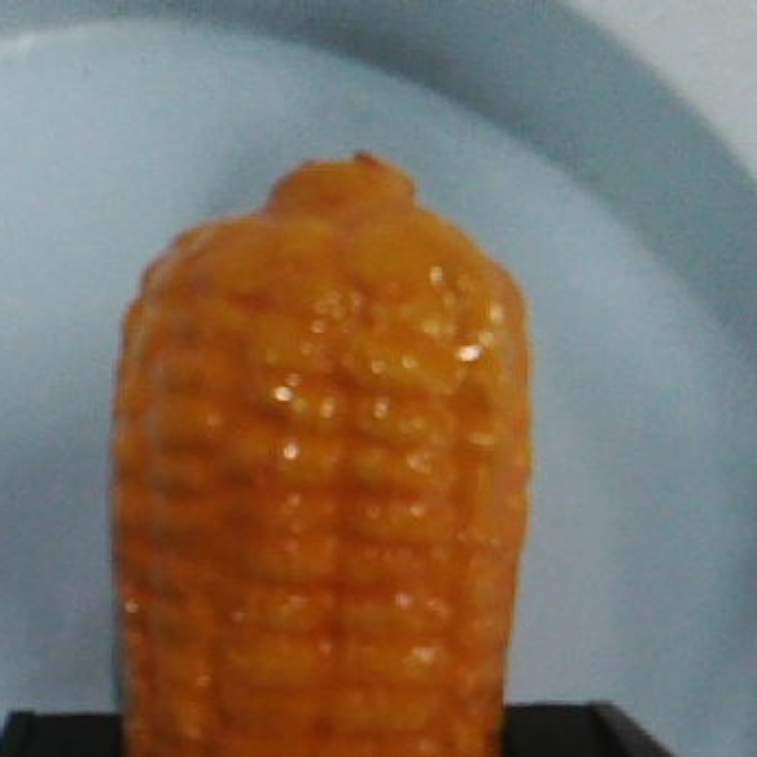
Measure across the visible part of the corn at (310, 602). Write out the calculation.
True span ≈ 3.7 cm
Edges: (119, 602), (510, 602)
Apparent span = 510 - 119 = 391 px
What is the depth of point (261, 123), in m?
0.150
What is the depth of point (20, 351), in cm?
15.2
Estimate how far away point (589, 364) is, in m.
0.150
